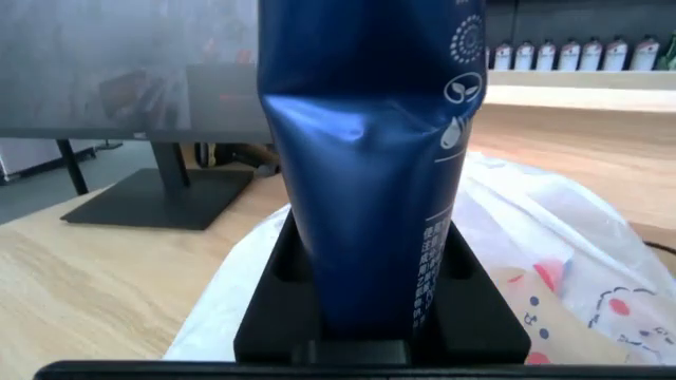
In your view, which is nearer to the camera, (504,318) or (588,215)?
(504,318)

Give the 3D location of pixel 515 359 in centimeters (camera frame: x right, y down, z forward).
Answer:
(3.4, 3.2, 6.5)

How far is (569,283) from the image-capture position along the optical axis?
24.3 cm

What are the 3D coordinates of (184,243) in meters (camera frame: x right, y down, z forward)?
(-0.191, 0.068, 0.430)

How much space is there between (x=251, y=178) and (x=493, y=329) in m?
0.548

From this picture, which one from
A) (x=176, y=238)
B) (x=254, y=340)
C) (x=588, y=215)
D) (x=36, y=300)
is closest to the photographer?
(x=254, y=340)

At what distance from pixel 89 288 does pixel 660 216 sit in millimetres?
636

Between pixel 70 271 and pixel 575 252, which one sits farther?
pixel 70 271

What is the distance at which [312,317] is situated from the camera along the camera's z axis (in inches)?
2.82

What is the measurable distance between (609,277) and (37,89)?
0.681 m

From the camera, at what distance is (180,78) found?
449 millimetres

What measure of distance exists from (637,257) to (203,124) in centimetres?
45.7

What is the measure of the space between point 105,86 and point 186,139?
13.2cm

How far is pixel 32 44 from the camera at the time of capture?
0.454 metres

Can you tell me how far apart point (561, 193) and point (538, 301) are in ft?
0.294

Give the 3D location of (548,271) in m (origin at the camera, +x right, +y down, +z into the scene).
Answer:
(0.155, 0.061, 0.253)

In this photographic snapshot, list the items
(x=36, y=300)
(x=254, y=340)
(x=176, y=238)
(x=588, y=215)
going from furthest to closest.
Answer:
(x=176, y=238) > (x=36, y=300) > (x=588, y=215) > (x=254, y=340)

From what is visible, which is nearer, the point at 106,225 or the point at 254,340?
the point at 254,340

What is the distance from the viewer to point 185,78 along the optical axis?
448 mm

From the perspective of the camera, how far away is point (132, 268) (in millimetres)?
389

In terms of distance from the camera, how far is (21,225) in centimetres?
49.1

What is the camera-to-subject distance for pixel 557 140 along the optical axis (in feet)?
1.334

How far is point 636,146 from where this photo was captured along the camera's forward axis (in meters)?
0.372
